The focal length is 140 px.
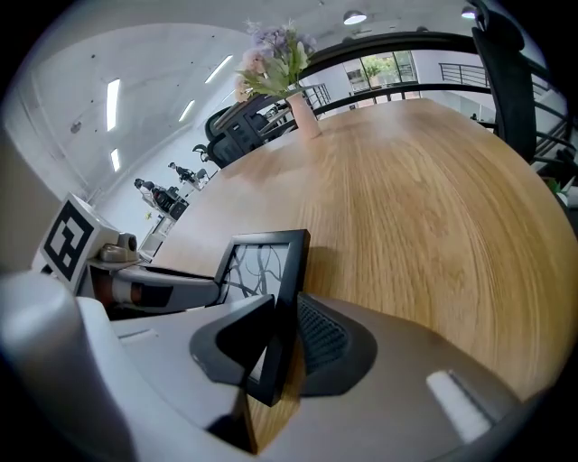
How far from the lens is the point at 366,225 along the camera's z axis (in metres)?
0.13

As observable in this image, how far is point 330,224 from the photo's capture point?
5.91 inches

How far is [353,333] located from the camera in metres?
0.05

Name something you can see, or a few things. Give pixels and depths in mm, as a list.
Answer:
- vase [304, 117]: 312 mm

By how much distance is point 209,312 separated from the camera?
6.5cm

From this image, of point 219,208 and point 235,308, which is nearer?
point 235,308

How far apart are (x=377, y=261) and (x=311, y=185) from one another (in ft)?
0.49

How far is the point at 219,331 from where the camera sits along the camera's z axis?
5.0 centimetres

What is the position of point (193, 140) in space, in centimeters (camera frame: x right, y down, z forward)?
(-388.8, -363.3, 436.7)

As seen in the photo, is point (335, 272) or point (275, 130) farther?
point (275, 130)

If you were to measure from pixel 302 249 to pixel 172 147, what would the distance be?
21.681ft

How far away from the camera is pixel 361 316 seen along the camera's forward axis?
6.2cm

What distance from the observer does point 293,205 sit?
0.665 feet

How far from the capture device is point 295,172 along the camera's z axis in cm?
26.4

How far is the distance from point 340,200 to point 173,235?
0.70 meters

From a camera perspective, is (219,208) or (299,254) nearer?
(299,254)

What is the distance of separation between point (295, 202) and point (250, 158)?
484 millimetres

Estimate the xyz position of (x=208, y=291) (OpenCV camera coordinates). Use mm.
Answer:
(-85, 67, 125)
